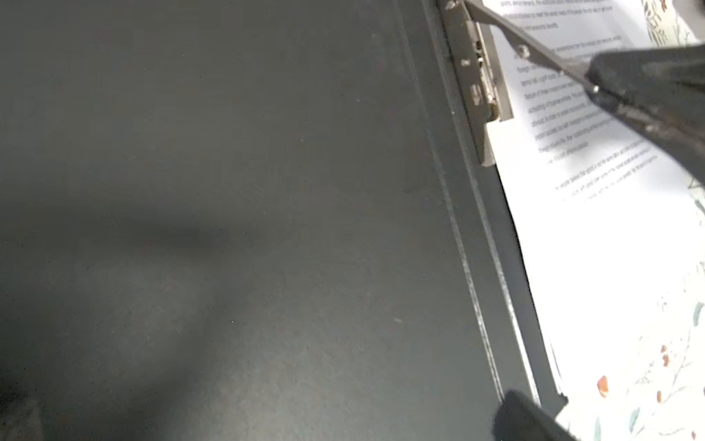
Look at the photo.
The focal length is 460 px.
[request] Tell me how far into the scene the point at 321,249 sits, measured from the camera. (Unit: mm)
[reply] 146
[request] Estimate depth: the point at 287,405. (Unit: mm)
[reply] 135
[request] Compute the depth of the point at 403,351 in camera coordinates. (Unit: mm)
[reply] 168
[request] I'd like to know how much farther the point at 603,281 is than the point at 288,270 from where the camera is. (Unit: mm)
[reply] 146
[request] what is the distance from camera to the point at 625,34 minus the distance to the point at 230,53
(Unit: mm)
[reply] 227
[request] Find the real distance, not the image one, between the point at 625,34 and the point at 288,270. (Unit: mm)
[reply] 330
[request] How far do you reckon the point at 403,351 is from the point at 287,405? (Unit: mm)
[reply] 48
